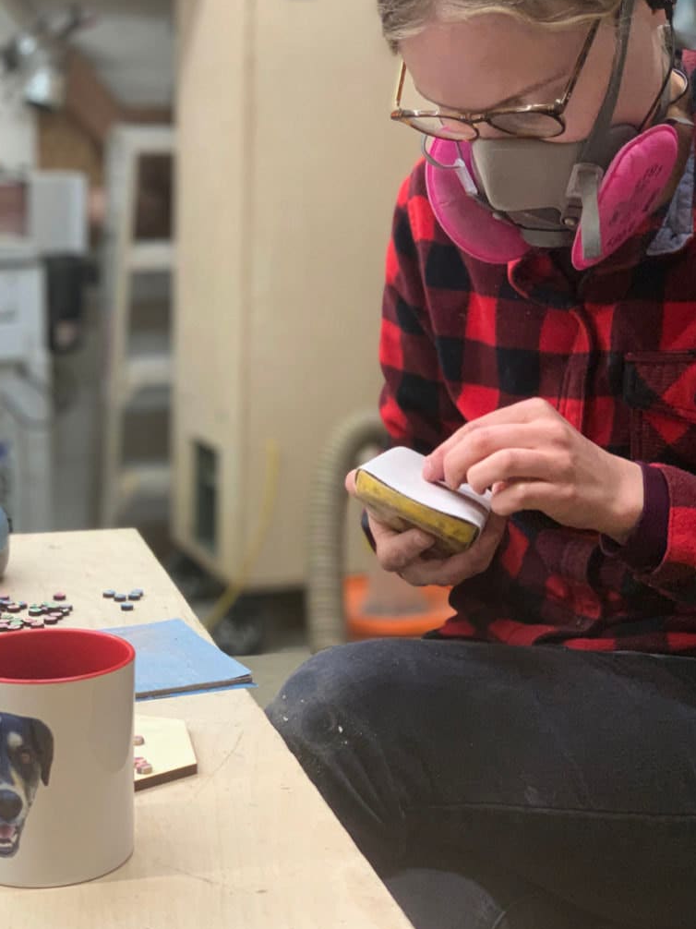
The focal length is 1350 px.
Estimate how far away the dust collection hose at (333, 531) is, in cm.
207.8
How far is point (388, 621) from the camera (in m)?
2.42
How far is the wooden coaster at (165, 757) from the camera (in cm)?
67.3
